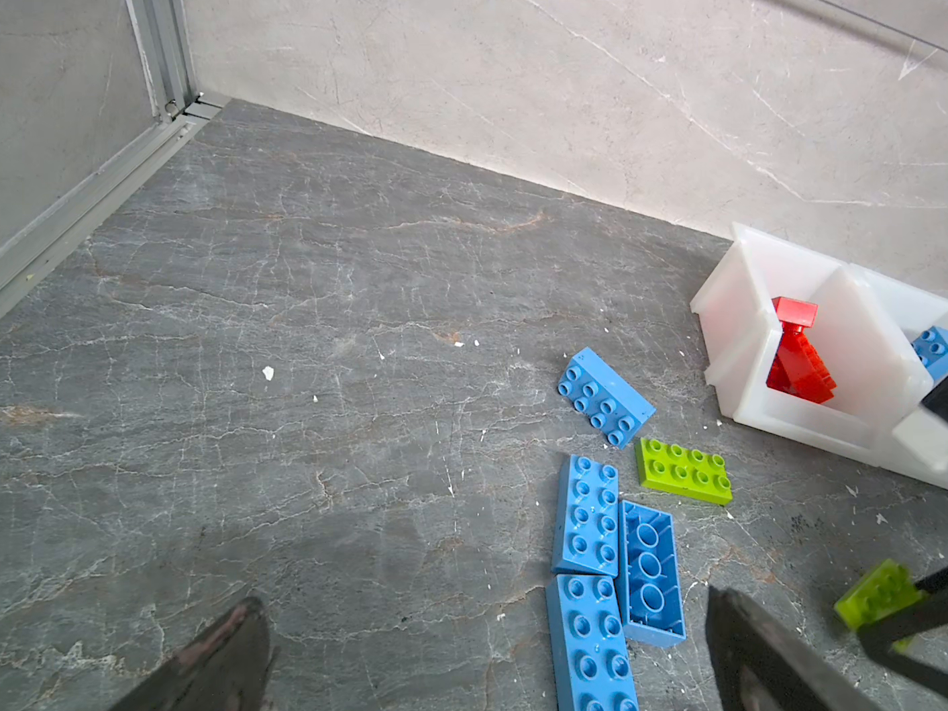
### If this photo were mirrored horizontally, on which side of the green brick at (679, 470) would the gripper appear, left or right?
right

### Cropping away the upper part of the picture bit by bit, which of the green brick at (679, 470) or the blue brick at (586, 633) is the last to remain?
the blue brick

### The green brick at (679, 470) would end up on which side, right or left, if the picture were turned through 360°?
right

